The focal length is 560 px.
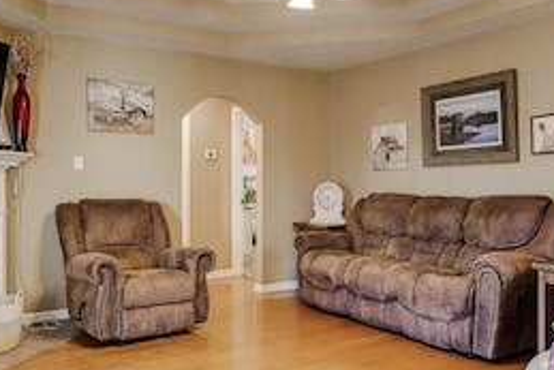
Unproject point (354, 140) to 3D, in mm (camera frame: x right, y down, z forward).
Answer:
(802, -486, 6050)

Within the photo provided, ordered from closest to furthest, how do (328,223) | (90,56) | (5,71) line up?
(5,71)
(90,56)
(328,223)

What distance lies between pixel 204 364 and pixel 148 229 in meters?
1.53

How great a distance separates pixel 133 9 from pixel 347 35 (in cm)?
186

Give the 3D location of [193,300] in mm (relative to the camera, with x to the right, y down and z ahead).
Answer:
(-653, 880, 4215)

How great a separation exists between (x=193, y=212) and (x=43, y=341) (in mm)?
2931

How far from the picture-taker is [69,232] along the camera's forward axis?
4271mm

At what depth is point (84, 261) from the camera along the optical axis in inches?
153

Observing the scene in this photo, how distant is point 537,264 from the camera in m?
3.74

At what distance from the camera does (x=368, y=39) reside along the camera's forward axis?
495cm

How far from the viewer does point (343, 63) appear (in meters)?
5.87

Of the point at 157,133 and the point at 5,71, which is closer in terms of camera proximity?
the point at 5,71

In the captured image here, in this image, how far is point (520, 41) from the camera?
4.52m

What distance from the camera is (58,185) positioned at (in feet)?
15.0

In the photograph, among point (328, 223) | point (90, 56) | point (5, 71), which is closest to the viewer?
point (5, 71)

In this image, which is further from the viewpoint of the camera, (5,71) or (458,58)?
(458,58)

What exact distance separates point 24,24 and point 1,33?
7.9 inches

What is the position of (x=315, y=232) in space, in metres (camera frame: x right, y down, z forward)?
(0.34, 0.45, 5.33)

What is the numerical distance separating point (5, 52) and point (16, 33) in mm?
627

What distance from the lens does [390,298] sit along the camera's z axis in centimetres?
428

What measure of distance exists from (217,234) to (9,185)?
3.02 meters

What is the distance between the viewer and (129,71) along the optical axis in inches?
194

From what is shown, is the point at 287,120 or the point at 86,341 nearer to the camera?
the point at 86,341
